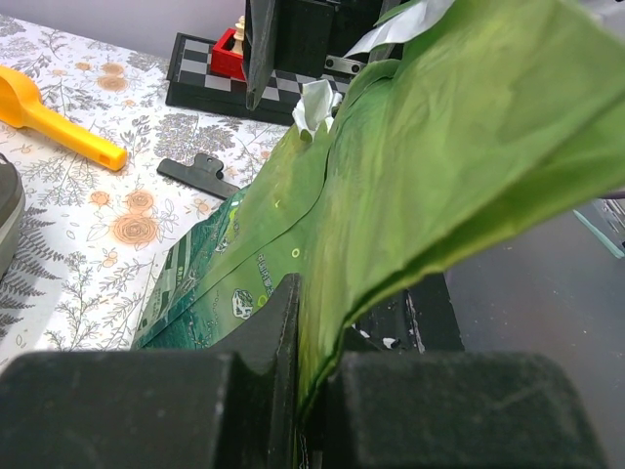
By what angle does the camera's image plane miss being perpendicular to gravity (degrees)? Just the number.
46

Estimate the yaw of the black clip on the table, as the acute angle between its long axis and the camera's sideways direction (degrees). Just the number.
15

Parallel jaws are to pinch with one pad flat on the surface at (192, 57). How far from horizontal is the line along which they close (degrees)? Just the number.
89

